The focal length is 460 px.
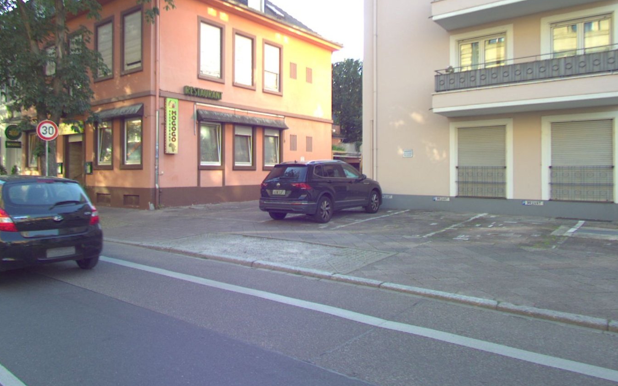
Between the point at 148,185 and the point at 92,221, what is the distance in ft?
34.9

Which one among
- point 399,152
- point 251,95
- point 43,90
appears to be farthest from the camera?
point 251,95

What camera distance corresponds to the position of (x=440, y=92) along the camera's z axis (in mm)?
13479

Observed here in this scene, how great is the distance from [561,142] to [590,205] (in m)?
1.75

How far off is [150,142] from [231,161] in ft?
13.8

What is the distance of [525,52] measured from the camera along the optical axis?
527 inches

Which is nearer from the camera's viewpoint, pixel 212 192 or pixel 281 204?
pixel 281 204

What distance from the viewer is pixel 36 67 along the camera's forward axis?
509 inches

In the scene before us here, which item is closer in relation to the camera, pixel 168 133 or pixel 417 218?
pixel 417 218

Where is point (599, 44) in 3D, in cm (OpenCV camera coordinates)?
(761, -384, 1277)

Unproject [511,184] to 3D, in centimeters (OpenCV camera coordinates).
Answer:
(571, -26, 1376)

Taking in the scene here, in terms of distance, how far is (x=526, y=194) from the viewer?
13.6 meters

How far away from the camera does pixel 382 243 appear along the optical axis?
9337mm

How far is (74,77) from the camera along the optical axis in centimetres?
1335

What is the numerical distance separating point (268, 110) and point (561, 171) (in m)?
12.4

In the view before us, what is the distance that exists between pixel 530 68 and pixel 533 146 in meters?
2.22

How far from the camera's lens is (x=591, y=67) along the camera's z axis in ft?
38.0

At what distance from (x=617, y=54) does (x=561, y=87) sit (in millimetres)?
1260

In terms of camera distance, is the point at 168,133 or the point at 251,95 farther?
the point at 251,95

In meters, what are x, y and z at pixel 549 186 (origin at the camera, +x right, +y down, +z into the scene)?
(6.47, -0.19, 13.23)

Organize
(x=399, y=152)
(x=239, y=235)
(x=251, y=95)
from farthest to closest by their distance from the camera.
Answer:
(x=251, y=95)
(x=399, y=152)
(x=239, y=235)

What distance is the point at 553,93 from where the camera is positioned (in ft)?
39.4

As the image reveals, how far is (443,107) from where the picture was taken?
13.5m
